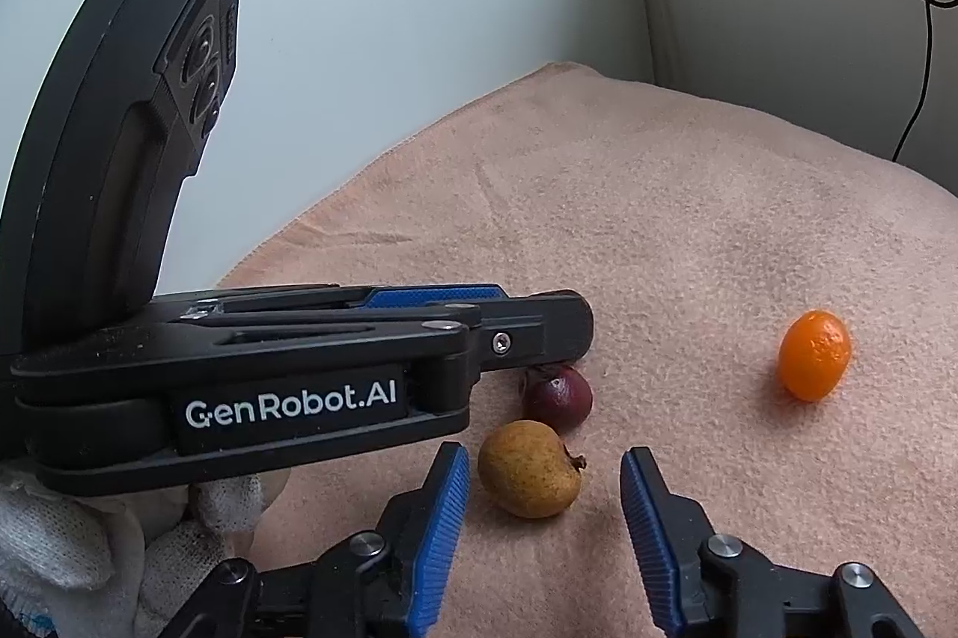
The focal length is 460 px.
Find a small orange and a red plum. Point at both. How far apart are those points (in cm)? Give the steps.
Small orange: pixel (813, 354), depth ≈ 12.0 cm
Red plum: pixel (557, 397), depth ≈ 13.8 cm
Difference in the image plane ≈ 7.7 cm
Depth difference = 13.8 − 12.0 = 1.8 cm
Total distance = √(difference in the image plane² + depth difference²) = √(7.7² + 1.8²) = 7.9 cm
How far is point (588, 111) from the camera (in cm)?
26.8
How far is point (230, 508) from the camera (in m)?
0.09
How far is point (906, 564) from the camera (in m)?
0.09
